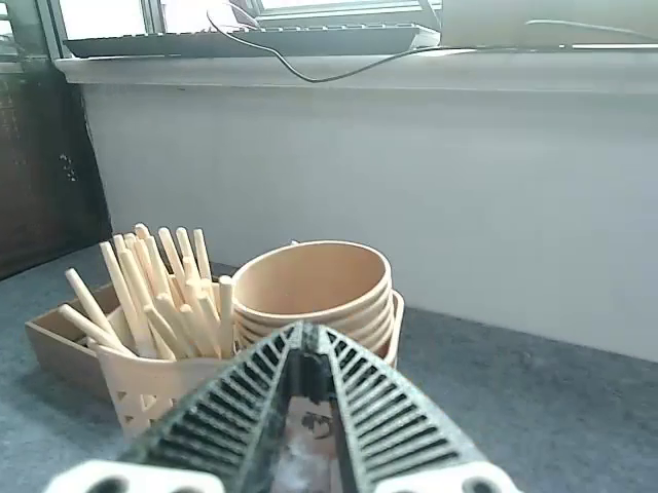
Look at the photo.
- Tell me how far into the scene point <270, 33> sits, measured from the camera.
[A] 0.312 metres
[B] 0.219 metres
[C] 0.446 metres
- C
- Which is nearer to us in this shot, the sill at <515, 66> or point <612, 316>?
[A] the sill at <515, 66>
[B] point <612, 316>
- A
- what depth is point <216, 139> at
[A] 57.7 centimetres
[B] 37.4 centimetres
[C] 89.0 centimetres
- A
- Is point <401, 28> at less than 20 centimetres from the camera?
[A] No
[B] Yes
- A
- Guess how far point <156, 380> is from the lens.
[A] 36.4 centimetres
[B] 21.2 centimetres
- B
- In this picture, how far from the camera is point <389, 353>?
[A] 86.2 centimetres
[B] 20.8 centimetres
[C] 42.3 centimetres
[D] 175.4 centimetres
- B
